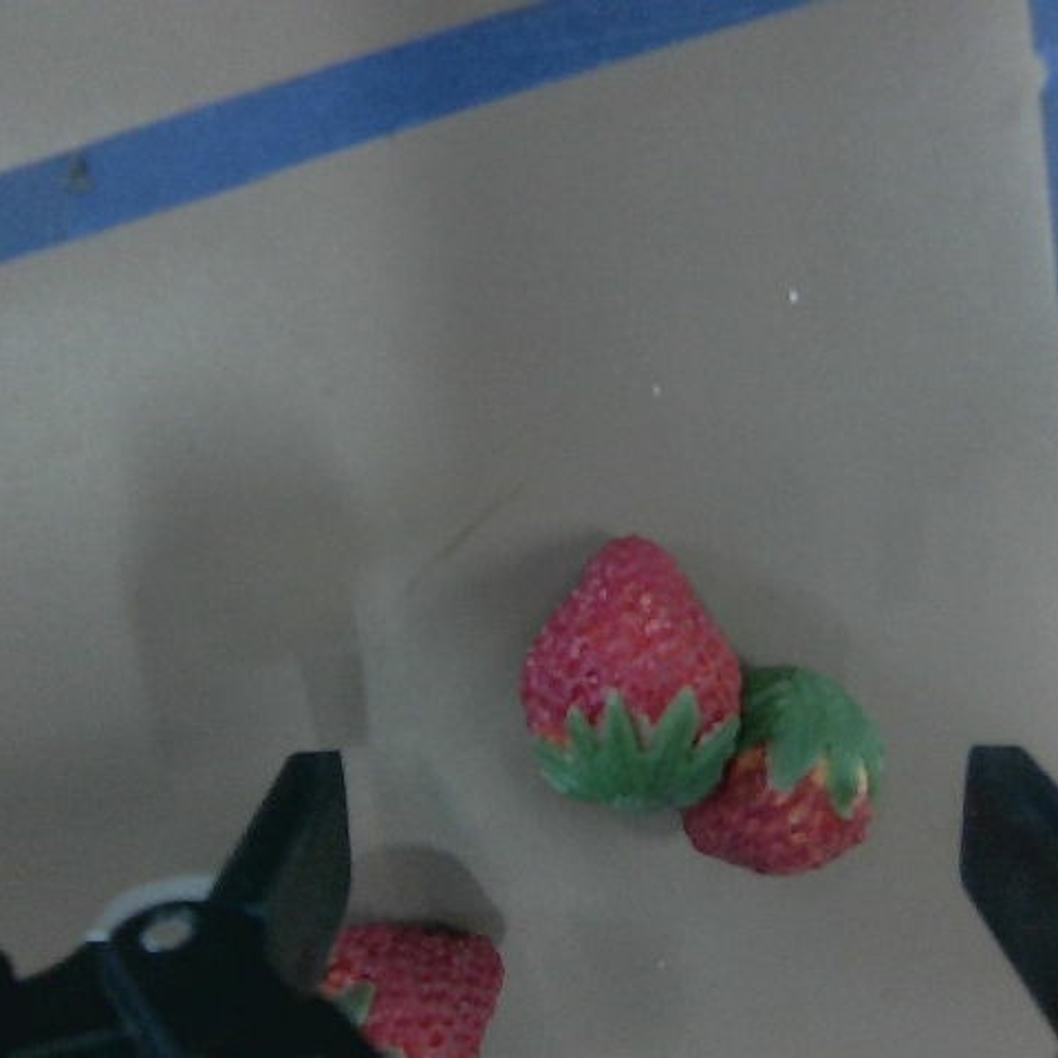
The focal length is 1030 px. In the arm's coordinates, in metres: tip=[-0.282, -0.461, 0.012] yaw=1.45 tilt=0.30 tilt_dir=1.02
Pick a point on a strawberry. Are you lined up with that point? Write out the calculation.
Strawberry: pixel (633, 677)
Where the gripper would land: (653, 776)
Offset right in the picture ≈ -0.006 m
Offset up in the picture ≈ 0.023 m
Picture right, in the arm's axes = (cos(yaw), sin(yaw)) = (cos(1.45), sin(1.45)) = (0.121, 0.993)
Picture up, in the arm's axes = (-sin(yaw), cos(yaw)) = (-0.993, 0.121)
Move = offset right × picture right + offset up × picture up = -0.006 × (0.121, 0.993) + 0.023 × (-0.993, 0.121) = (-0.024, -0.003) m
New position = tip + move = (-0.282, -0.461) + (-0.024, -0.003) = (-0.306, -0.464) m
Distance to move = √((-0.024)² + (-0.003)²) = 0.024 m
Lined up (within 0.02 m)? 0.024 ≥ 0.02, so no
